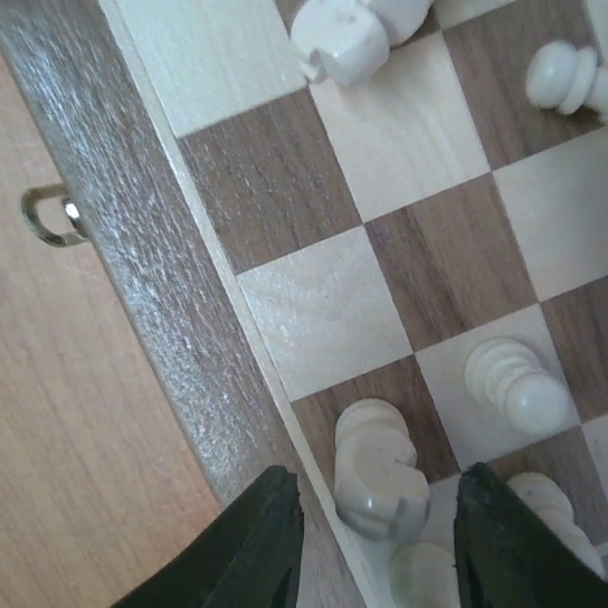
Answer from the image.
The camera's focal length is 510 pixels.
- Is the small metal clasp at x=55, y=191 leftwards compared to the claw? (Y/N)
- Y
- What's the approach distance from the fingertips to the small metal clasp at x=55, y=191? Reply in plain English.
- Looking down the gripper's axis, the fingertips are behind the small metal clasp at x=55, y=191 by 0.044m.
